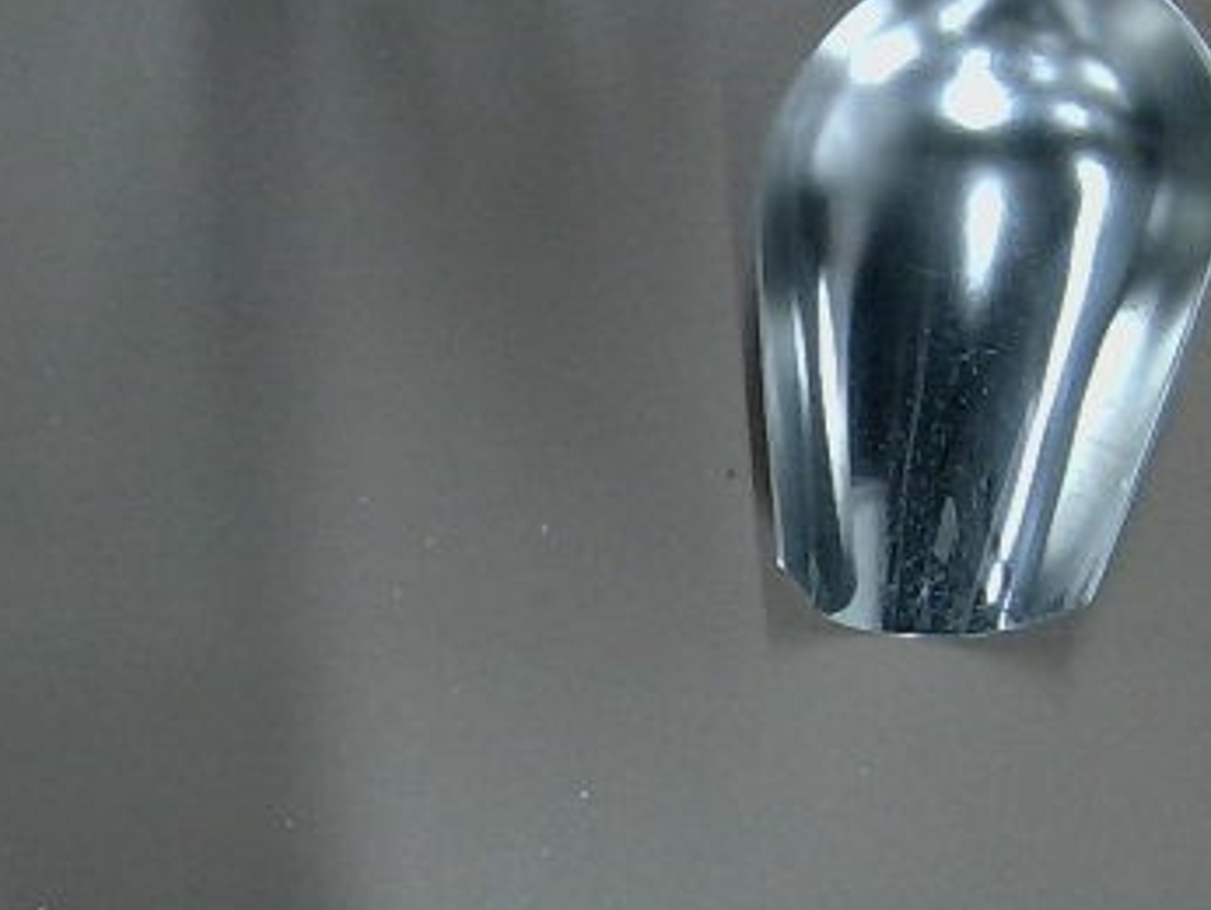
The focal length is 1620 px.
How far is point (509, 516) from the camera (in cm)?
38.2
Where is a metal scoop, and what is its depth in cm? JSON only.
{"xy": [999, 159], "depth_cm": 34.3}
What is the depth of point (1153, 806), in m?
0.370
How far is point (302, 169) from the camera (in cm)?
38.6
